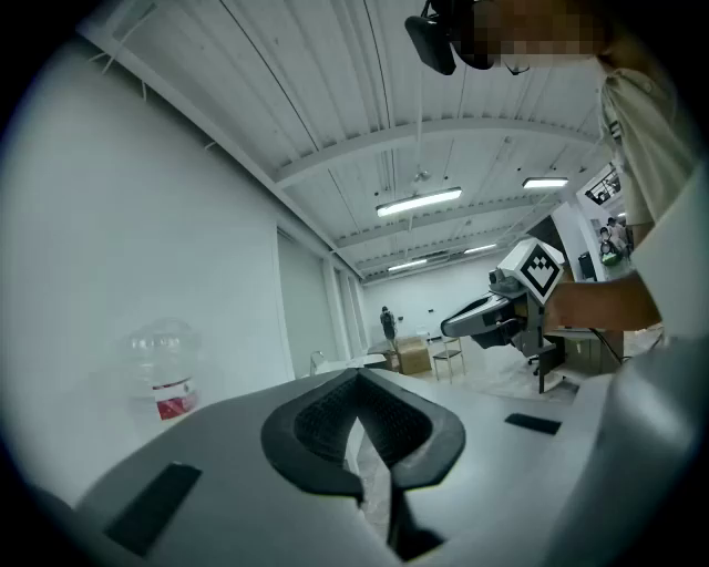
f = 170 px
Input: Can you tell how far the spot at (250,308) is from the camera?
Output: 3.8 ft
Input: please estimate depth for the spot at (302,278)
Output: 8.0 ft
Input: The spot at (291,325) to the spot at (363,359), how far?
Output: 3.9 ft
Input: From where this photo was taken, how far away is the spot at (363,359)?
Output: 7.6 ft
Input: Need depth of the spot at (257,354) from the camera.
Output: 3.5 ft
